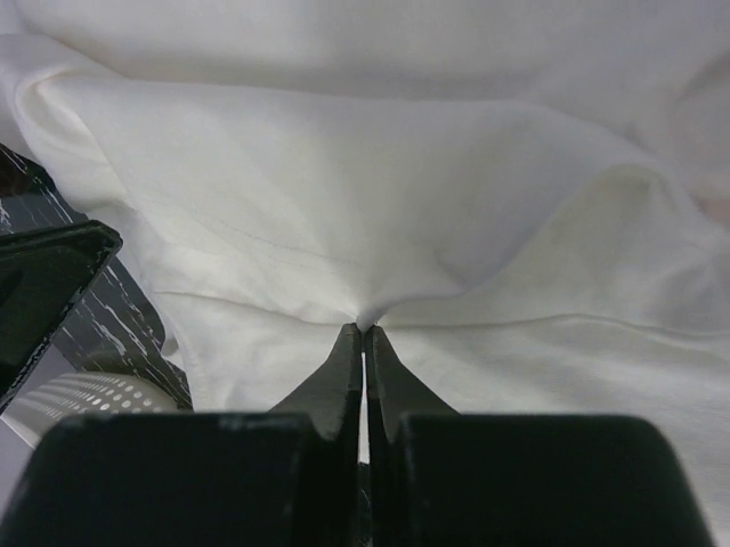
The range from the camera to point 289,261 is 159 millimetres.
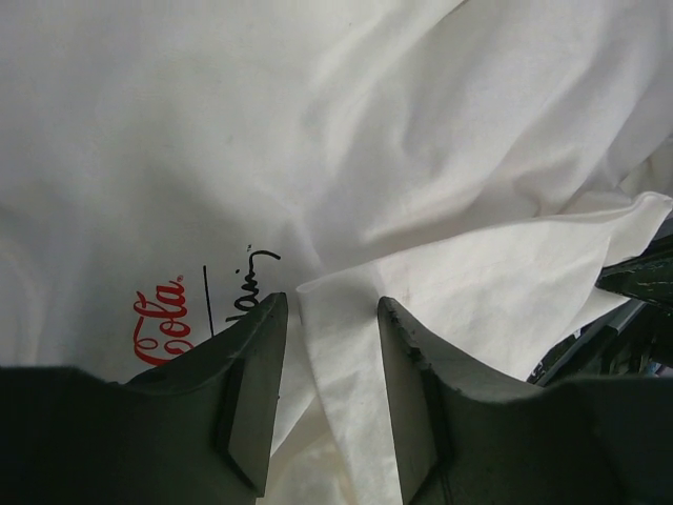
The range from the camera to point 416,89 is 141 millimetres.
